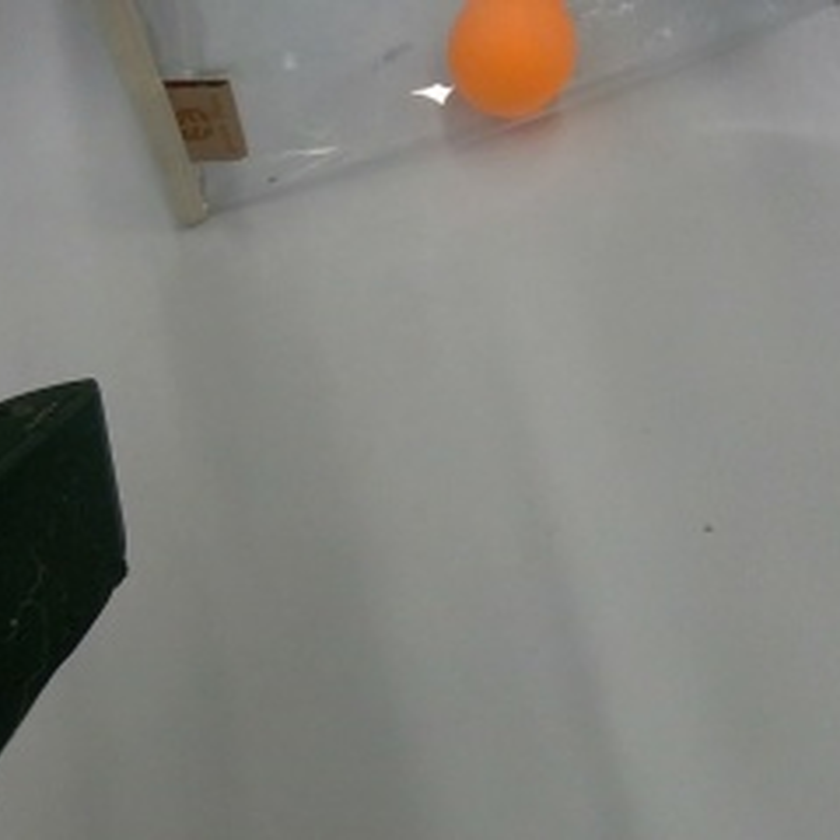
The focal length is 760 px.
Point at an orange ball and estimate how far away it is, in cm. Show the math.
Location: (509, 54)
Opposite edges: (449, 59), (572, 59)
Size in pixels = 572 − 449 = 123 px
Physical size ≈ 3.8 cm
Depth = focal length × physical size / size in pixels = 760 × 3.8 / 123 = 23.5 cm
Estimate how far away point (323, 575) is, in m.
0.23
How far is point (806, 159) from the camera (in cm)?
25.1
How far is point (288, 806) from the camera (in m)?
0.22
